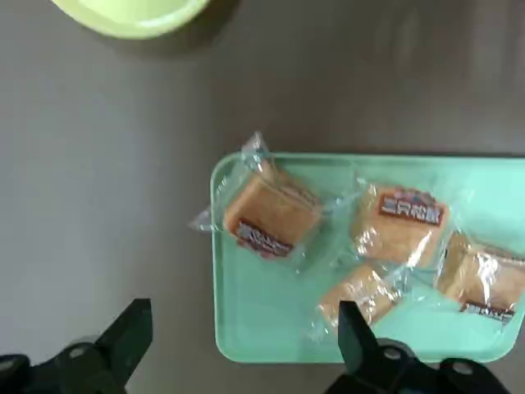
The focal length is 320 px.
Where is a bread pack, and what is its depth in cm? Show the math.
Position in the image: (399, 223)
Endpoints: (355, 216), (442, 234)
Apparent span = sqrt((442 - 355)^2 + (234 - 216)^2) = 89 px
Actual span: about 8.6 cm
Depth = focal length * actual span / apparent span = 320 * 8.6 / 89 = 30.9 cm
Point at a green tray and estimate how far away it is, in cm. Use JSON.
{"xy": [265, 303], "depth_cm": 38.0}
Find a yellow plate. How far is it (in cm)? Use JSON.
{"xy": [117, 18], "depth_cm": 28.4}
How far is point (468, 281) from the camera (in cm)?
33.5
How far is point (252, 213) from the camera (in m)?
0.299
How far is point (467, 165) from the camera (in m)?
0.333
